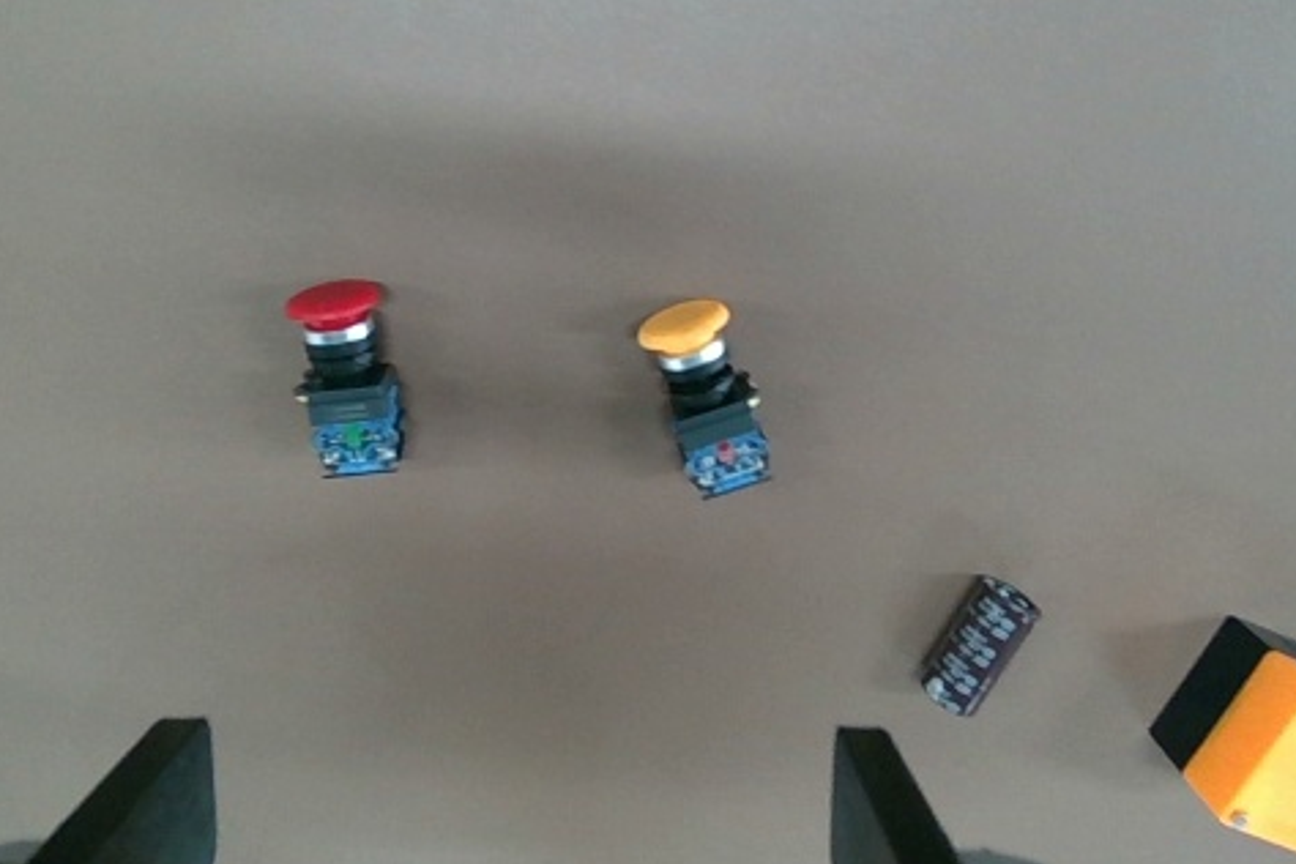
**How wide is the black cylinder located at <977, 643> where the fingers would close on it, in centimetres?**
Around 3.1 centimetres, I'd say.

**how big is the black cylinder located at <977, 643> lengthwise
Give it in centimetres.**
It comes to about 6.5 centimetres.

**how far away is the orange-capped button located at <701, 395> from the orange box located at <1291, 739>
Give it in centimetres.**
30.7 centimetres or so.

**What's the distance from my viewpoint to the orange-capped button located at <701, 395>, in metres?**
0.443 metres or so.

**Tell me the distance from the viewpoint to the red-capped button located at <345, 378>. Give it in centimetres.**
Roughly 43.8 centimetres.

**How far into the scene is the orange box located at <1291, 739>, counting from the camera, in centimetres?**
The depth is 46.5 centimetres.

